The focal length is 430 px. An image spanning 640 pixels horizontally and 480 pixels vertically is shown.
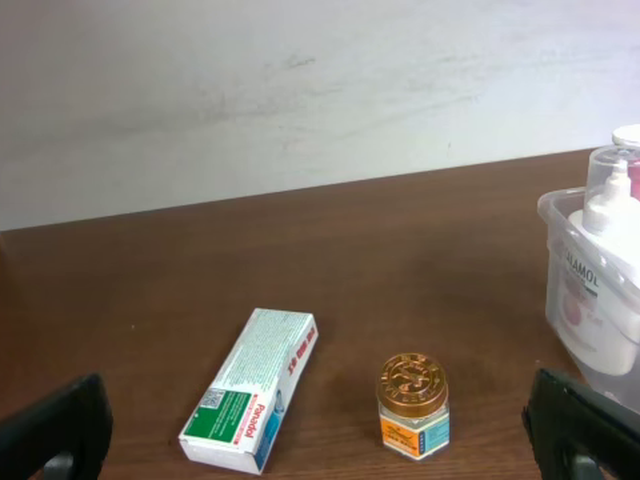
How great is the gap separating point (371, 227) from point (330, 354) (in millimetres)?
197

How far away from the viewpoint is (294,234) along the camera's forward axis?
51.4 centimetres

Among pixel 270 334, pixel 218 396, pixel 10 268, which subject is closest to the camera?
pixel 218 396

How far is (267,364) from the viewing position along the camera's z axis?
0.964 ft

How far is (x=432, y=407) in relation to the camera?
23.0 cm

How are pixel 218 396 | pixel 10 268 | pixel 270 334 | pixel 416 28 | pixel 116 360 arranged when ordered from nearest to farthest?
1. pixel 218 396
2. pixel 270 334
3. pixel 116 360
4. pixel 416 28
5. pixel 10 268

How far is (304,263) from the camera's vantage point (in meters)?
0.46

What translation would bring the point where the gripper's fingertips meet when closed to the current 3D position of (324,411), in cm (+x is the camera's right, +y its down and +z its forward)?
(0.3, 8.2, 19.6)

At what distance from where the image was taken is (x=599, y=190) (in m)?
0.25

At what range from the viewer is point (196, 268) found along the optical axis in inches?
19.01

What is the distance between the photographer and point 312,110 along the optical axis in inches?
22.76

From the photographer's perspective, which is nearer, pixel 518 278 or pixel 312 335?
pixel 312 335

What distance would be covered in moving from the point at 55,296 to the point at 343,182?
38.8cm

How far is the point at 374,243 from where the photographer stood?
1.532ft

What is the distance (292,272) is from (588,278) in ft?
0.88

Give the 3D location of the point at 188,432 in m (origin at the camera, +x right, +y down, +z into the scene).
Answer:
(-0.079, 0.116, 0.260)

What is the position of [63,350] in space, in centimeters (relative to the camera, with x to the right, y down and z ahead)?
(-23.6, 10.1, 39.6)

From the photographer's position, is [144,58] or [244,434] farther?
[144,58]

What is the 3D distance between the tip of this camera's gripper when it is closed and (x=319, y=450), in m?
0.20

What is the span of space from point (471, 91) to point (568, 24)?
0.433ft

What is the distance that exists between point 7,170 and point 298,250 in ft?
1.55

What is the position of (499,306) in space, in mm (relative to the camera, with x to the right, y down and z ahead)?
(146, 54, 351)

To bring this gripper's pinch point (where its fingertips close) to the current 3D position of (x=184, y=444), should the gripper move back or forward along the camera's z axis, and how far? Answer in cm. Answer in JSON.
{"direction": "forward", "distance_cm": 16.3}

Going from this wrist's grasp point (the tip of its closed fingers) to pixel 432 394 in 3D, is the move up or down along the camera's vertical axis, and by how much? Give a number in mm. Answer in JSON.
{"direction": "down", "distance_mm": 49}

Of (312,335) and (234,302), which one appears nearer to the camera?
(312,335)

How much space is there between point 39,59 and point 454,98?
1.768 ft

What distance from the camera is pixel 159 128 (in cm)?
59.5
